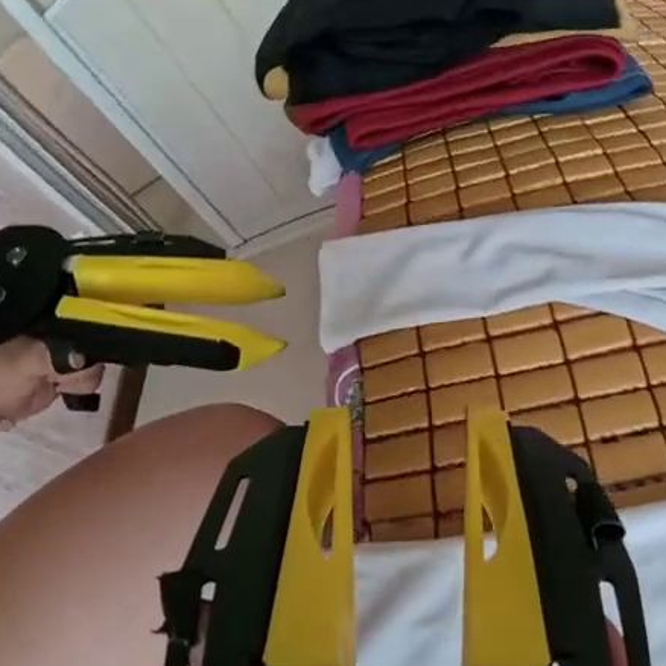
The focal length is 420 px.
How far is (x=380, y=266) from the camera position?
0.342 meters

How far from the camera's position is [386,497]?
0.811ft

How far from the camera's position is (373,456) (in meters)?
0.265

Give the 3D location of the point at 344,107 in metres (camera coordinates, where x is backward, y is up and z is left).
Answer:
(-0.391, 0.221, -0.004)

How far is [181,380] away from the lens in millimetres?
1284

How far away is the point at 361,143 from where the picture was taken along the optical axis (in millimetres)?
413

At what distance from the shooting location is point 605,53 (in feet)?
0.904

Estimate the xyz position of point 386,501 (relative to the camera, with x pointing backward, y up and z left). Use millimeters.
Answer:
(-246, -103, -32)

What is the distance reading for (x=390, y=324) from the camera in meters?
0.309

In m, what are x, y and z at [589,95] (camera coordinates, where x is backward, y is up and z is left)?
(-0.318, 0.233, -0.222)

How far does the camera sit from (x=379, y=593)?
0.690 feet

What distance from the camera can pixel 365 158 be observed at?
1.418 feet
